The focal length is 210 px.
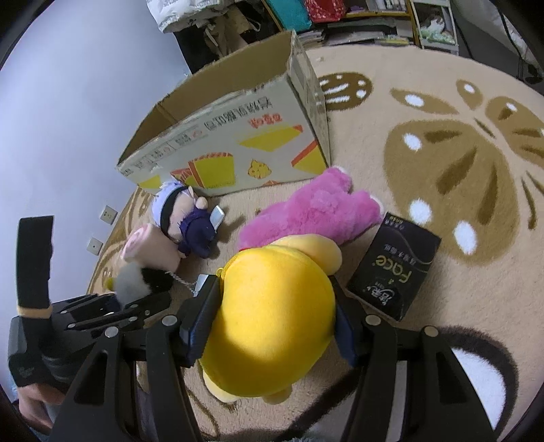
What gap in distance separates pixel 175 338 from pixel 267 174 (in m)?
0.169

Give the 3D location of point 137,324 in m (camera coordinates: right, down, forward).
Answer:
(-0.097, 0.071, 0.117)

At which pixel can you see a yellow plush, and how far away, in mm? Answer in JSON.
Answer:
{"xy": [275, 322], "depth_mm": 82}

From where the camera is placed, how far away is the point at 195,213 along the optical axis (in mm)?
207

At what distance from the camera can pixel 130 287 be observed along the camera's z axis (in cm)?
16.0

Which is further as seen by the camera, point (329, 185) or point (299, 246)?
point (329, 185)

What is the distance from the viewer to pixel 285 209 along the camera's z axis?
15.6cm

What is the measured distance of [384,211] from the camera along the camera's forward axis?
0.151 meters

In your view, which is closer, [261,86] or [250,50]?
[261,86]

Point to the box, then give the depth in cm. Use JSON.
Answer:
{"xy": [231, 135], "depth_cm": 15.6}

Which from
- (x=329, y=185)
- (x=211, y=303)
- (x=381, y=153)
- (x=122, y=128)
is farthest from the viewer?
(x=122, y=128)

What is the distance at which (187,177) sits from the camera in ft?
0.714

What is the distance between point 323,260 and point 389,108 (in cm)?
21.0

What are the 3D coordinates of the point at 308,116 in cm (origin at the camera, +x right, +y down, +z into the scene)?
(2.6, -7.8, 13.4)

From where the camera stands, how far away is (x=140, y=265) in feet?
0.592

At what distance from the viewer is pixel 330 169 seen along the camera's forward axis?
0.546 feet

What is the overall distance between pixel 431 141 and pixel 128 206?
57.7cm

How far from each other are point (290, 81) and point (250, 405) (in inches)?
9.54

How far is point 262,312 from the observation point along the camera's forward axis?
86mm
